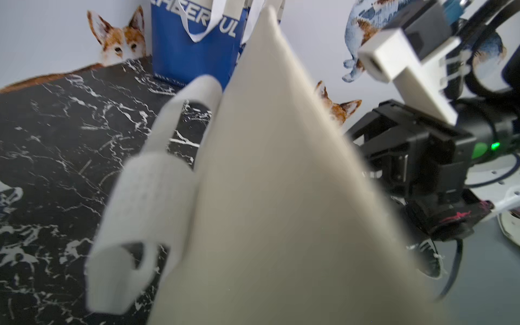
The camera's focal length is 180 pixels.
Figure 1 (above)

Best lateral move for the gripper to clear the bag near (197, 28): right.
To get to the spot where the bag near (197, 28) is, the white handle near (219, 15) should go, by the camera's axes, 4.9 cm left, 1.6 cm down and 1.5 cm forward.
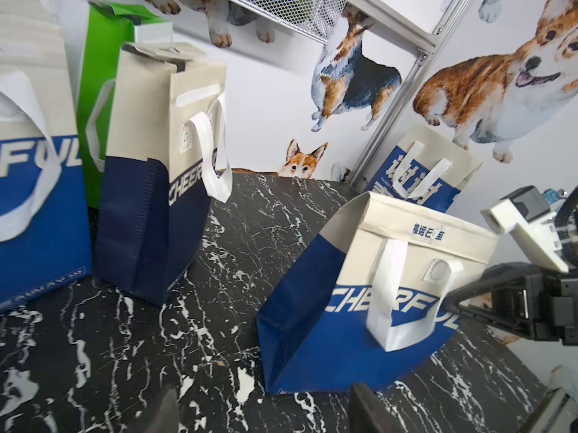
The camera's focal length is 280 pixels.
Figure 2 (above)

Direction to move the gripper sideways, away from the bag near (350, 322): left.
